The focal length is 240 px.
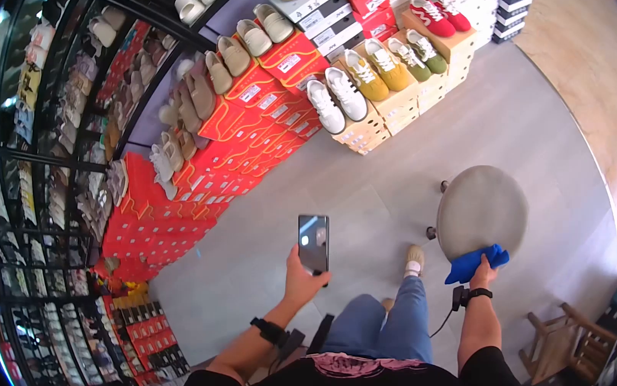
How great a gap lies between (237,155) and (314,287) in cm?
85.5

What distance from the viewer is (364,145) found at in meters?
1.083

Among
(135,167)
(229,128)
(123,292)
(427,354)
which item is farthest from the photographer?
(123,292)

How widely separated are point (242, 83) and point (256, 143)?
400 mm

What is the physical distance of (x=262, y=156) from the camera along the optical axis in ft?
4.109

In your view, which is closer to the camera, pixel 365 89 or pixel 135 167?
pixel 365 89

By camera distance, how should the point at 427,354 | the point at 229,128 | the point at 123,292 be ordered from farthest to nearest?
the point at 123,292, the point at 229,128, the point at 427,354

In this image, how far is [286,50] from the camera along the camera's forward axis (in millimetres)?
685

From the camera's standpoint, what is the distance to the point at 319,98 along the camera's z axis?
76.9 cm

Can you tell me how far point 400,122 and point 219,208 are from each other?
123.7 cm

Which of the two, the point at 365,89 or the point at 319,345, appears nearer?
the point at 319,345

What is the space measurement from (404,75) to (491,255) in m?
0.642

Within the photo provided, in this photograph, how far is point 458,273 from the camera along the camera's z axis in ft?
1.776

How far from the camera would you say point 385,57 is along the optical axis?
2.238ft

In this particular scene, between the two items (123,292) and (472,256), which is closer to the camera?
(472,256)

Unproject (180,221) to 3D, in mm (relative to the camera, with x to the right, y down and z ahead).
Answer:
(-846, 190, 1380)

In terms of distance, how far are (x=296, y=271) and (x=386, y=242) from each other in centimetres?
73.8

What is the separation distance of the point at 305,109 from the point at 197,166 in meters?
0.595

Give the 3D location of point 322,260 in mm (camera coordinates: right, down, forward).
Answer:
(29, 147, 498)

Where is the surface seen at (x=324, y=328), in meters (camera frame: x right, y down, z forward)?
(0.045, 0.380, 0.579)

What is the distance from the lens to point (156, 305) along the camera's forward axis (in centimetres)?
194.2

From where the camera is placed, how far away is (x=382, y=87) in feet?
2.365

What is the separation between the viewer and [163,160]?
1.033m
